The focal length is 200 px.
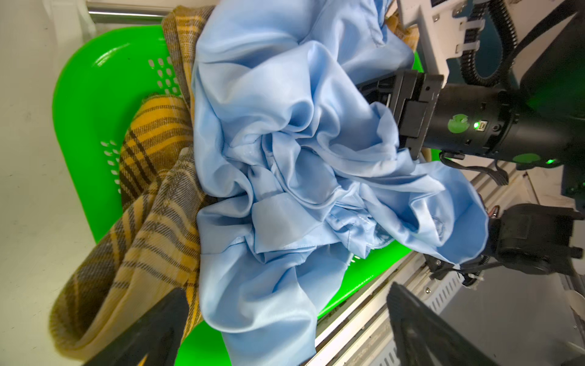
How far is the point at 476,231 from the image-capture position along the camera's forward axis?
7.96 inches

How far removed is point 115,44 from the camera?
6.20 inches

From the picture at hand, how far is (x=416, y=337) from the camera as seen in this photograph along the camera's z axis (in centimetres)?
7.6

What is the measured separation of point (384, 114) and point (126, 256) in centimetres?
17.5

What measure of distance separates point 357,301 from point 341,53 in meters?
0.317

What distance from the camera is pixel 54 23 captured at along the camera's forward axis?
0.215m

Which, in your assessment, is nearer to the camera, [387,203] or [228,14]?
[228,14]

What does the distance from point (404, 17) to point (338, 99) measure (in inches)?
3.38

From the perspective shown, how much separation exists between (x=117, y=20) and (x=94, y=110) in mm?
153

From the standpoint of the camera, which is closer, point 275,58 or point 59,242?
point 275,58

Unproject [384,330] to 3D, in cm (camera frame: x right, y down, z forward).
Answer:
(15.2, 22.5, 32.7)

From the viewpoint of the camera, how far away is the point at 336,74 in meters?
0.141

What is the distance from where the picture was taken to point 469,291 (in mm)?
406

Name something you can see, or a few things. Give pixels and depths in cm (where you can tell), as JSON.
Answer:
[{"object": "plaid shirt", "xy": [152, 190]}, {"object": "basket", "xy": [85, 127], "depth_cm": 14.8}]

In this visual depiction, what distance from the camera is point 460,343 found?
0.061m

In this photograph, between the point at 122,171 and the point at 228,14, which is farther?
the point at 122,171

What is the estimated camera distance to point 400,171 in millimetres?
162

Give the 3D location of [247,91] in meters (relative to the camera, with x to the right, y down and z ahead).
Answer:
(-0.027, -0.054, 0.132)
